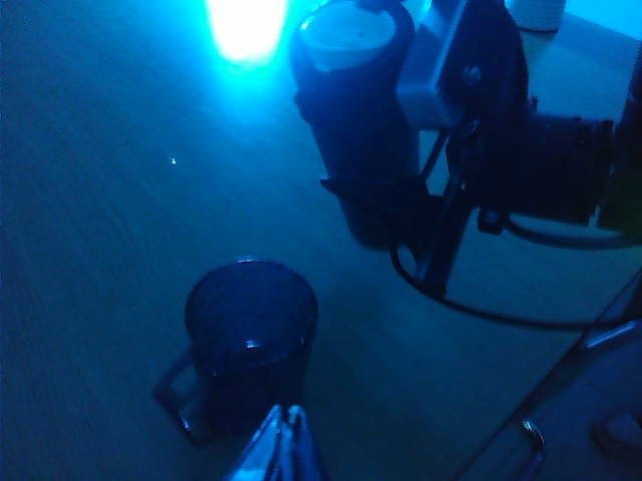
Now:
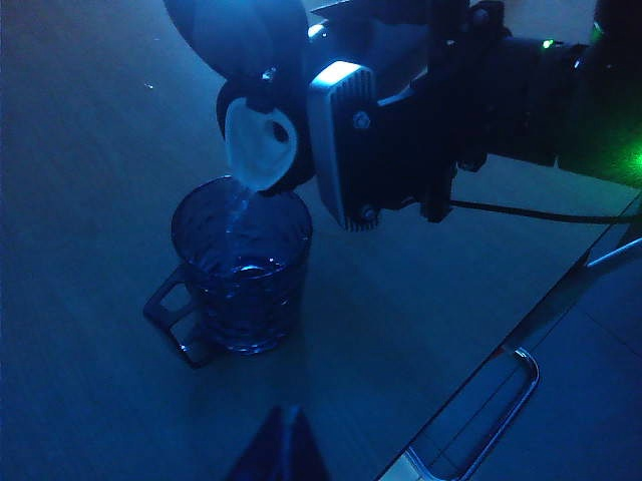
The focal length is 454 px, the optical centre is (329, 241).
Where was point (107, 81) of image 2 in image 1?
[134, 155]
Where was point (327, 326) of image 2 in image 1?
[330, 404]
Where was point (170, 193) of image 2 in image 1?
[185, 265]
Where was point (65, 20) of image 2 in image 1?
[98, 96]
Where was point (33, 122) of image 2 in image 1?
[62, 193]
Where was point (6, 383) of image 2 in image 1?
[18, 452]
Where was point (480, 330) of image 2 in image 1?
[482, 413]
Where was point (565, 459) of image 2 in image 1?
out of view
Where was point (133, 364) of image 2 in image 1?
[139, 438]
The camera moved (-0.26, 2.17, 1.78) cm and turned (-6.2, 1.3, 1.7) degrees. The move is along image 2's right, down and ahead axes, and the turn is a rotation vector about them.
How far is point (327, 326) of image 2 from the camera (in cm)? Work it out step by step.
In image 1: (330, 404)
Lens distortion: small
Without the rotation = (330, 404) rotated by (6.2, -1.3, -1.7) degrees = (324, 350)
Parallax in y = 350 − 326 = 24 px
Pixels from centre = 350 − 241 = 109 px
Depth = (focal length × move down − pixels from centre × move ahead) / parallax = (454 × 2.17 − 109 × 1.78) / 24 = (985.18 − 194.02) / 24 = 791.16 / 24 = 33.0 cm
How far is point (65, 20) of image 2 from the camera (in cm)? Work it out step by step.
In image 1: (98, 96)
Lens distortion: small
Without the rotation = (98, 96) rotated by (6.2, -1.3, -1.7) degrees = (70, 45)
Parallax in y = 45 − 20 = 25 px
Pixels from centre = 45 − 241 = -196 px
Depth = (focal length × move down − pixels from centre × move ahead) / parallax = (454 × 2.17 − (-196) × 1.78) / 25 = (985.18 − (-348.88)) / 25 = 1334.06 / 25 = 53.4 cm
